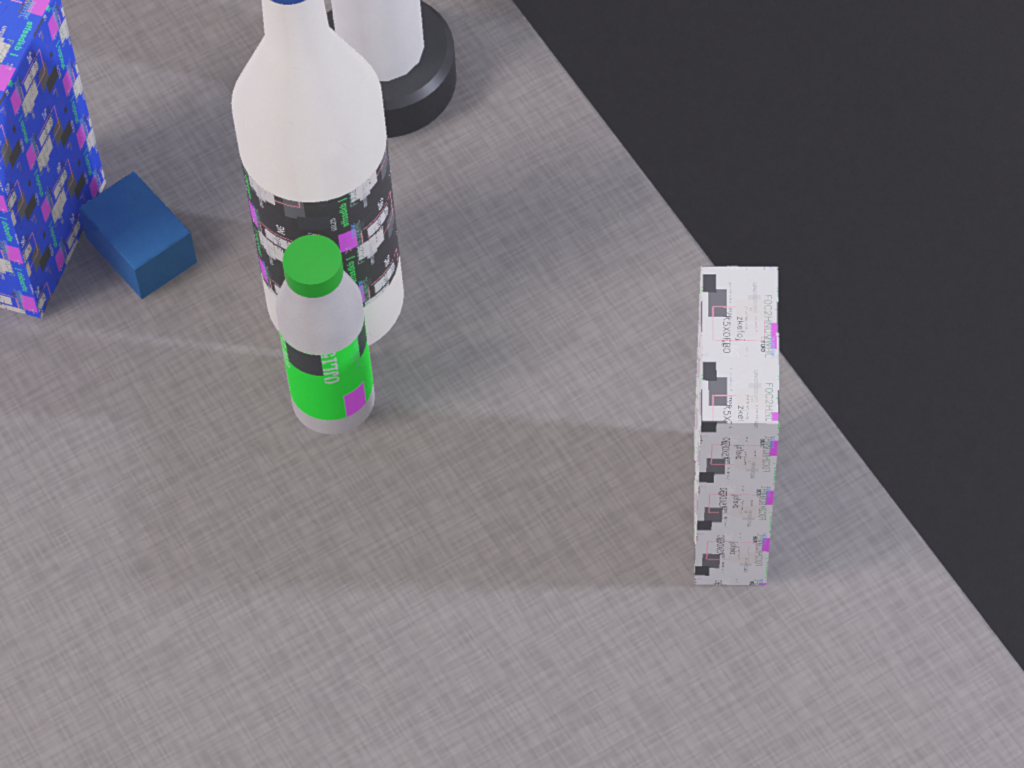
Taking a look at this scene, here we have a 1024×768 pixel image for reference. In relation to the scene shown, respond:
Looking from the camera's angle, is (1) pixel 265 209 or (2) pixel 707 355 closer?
(2) pixel 707 355

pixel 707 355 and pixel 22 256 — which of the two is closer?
pixel 707 355

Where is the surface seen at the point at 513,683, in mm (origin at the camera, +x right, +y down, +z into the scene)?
(1, 155, 1663)

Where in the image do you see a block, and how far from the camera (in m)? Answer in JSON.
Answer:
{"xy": [138, 235], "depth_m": 1.773}

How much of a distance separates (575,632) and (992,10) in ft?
4.229

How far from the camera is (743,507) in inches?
63.56

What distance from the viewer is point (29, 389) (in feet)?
5.782

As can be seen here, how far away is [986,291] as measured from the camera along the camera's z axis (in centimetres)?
267.2

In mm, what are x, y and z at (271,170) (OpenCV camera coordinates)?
(-121, -107, 1622)

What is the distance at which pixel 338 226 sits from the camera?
5.453 feet

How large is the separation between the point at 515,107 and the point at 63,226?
0.882 ft

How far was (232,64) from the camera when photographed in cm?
187.0

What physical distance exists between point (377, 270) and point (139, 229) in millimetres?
147

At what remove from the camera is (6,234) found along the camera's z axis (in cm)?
171.5

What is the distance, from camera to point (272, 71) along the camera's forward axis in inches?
62.31

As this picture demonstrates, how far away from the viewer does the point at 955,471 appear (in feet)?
8.485

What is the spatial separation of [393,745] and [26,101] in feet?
1.260

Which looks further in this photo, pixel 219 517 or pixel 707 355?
pixel 219 517
